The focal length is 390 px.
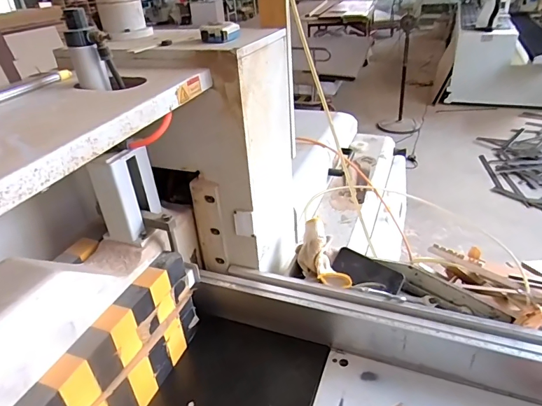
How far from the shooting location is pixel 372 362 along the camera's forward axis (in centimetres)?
76.8

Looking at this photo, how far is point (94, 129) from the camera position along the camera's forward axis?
463mm

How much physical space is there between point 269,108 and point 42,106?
418 millimetres

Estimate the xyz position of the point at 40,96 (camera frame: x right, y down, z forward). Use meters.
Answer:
(-0.352, -0.162, 0.600)

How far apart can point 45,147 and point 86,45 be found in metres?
0.263

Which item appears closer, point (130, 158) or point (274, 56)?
point (130, 158)

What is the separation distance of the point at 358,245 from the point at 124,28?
88.1 centimetres

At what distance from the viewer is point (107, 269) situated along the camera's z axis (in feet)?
2.309

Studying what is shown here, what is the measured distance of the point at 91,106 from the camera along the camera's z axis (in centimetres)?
54.3

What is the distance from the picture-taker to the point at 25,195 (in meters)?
0.389

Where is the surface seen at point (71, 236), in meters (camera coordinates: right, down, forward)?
(-0.418, 0.071, 0.824)

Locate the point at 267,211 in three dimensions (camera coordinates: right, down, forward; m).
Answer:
(-0.007, 0.020, 0.893)

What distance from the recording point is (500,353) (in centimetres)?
66.2

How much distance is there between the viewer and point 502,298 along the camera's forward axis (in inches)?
45.52

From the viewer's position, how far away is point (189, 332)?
2.768ft

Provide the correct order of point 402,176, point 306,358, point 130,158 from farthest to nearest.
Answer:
1. point 402,176
2. point 306,358
3. point 130,158

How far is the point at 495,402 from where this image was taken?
69.0 cm

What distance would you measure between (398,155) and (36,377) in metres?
1.665

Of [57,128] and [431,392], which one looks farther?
[431,392]

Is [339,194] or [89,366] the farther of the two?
[339,194]

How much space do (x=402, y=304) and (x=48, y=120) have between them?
66.7 centimetres

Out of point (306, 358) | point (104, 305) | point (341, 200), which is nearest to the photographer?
point (104, 305)

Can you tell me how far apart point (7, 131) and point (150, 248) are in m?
0.335
